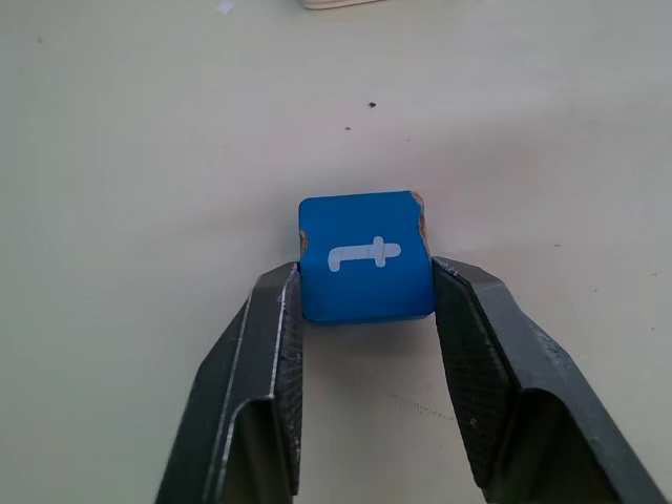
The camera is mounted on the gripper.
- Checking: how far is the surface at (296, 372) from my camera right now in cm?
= 7.8
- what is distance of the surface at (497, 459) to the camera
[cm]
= 6.3
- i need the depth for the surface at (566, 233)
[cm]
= 10.9
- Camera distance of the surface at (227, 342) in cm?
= 6.8
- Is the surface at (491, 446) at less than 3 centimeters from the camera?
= no
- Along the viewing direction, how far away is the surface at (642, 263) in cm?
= 10.6
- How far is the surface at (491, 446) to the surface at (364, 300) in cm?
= 4.0
